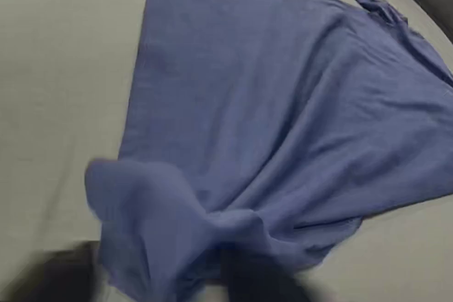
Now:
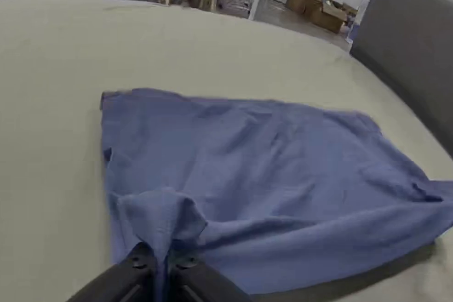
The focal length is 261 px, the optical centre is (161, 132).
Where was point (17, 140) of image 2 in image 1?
out of view
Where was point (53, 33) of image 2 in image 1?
out of view
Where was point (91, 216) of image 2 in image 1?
[138, 7]
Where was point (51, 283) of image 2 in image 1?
[95, 47]
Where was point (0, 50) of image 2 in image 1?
out of view
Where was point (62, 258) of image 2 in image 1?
[108, 31]
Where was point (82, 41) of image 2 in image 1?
out of view
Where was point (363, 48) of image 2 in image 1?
out of view
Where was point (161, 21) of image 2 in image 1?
out of view
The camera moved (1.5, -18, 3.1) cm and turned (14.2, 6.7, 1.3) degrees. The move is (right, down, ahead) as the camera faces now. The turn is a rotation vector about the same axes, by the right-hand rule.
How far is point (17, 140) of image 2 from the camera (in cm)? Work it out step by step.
Same point in image 1: out of view, so can't triangulate
Depth ≈ 37.2 cm
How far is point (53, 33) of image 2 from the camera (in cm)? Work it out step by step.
Same point in image 1: out of view, so can't triangulate
Depth ≈ 70.2 cm
